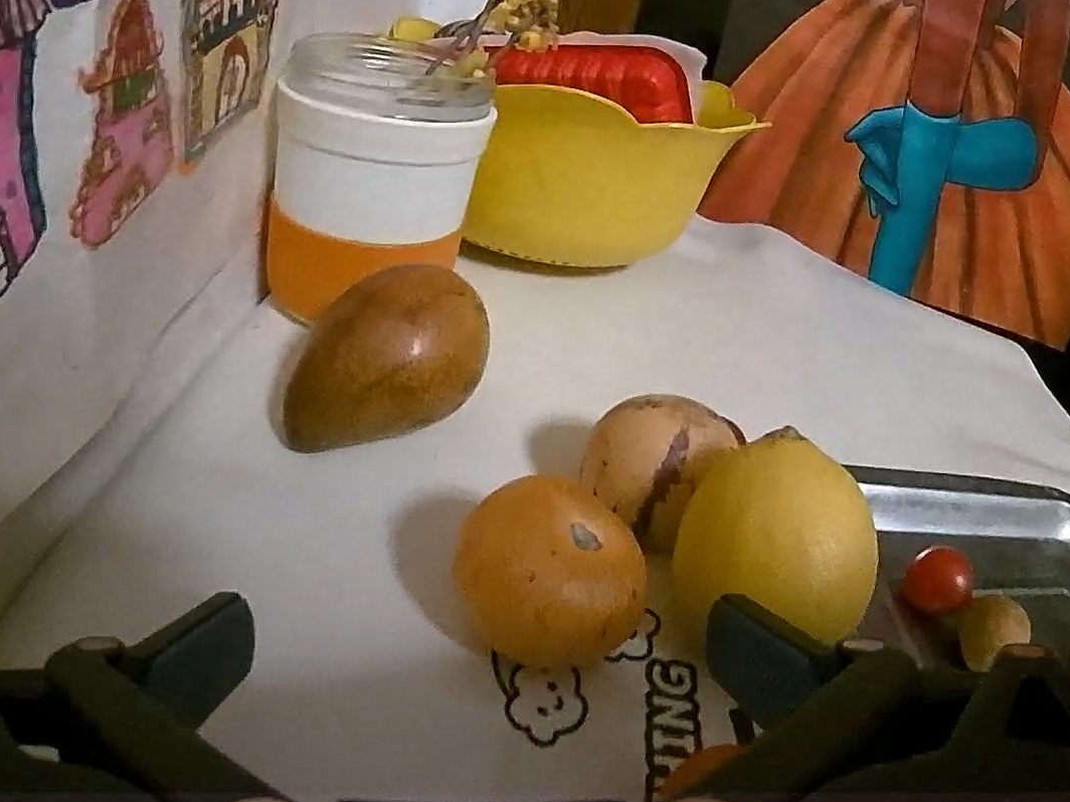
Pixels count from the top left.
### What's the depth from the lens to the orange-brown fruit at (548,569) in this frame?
Approximately 164 millimetres.

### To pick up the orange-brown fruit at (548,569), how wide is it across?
Approximately 47 millimetres.

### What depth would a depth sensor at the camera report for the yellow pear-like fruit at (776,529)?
Approximately 166 millimetres.

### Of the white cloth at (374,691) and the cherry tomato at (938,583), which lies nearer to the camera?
The white cloth.

